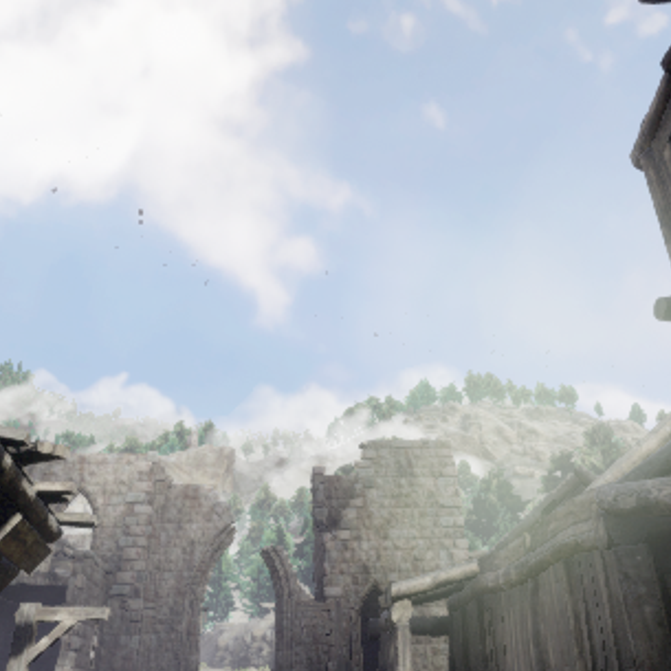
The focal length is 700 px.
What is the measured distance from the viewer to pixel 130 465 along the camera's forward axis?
31420mm

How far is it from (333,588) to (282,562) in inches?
89.1

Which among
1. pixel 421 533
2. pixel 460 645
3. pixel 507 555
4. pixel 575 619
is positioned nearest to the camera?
pixel 575 619

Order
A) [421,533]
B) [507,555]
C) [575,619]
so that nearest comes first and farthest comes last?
1. [575,619]
2. [507,555]
3. [421,533]

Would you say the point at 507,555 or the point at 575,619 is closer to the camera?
the point at 575,619

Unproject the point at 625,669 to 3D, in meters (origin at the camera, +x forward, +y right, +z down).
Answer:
(10.80, 4.03, 4.48)

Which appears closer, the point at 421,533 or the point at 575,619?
the point at 575,619

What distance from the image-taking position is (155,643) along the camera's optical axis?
2925 cm

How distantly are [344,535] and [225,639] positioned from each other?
169 ft

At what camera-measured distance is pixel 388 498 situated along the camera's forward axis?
32294 millimetres

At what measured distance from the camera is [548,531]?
549 inches

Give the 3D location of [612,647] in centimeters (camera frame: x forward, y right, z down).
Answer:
(1099, 394, 427)

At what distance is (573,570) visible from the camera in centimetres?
1275

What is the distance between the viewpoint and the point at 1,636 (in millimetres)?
27121

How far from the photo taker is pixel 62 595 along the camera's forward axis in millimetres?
27113

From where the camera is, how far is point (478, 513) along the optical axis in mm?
80252

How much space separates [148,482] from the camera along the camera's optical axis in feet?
102

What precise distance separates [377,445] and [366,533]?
12.2 ft

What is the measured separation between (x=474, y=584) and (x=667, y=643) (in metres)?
9.91

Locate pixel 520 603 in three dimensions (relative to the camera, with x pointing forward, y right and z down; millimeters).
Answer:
(16190, 3909, 5446)

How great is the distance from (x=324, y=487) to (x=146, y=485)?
1009 cm

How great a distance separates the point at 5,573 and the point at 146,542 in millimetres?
19372
